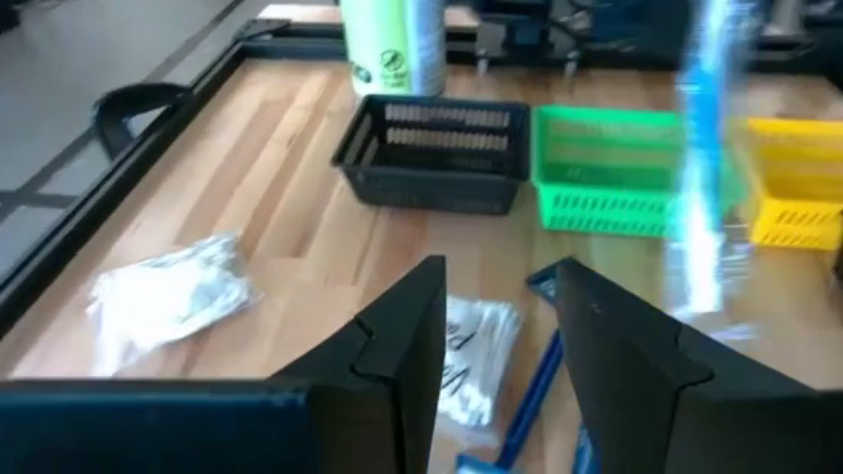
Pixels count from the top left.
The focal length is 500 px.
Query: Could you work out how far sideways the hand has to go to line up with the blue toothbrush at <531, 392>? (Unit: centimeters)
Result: right by 3.5
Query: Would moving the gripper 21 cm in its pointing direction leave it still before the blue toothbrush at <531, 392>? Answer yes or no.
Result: No.
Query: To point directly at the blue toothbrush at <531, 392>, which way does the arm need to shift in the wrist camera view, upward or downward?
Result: down
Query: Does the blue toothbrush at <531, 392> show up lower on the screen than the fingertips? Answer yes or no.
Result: Yes.
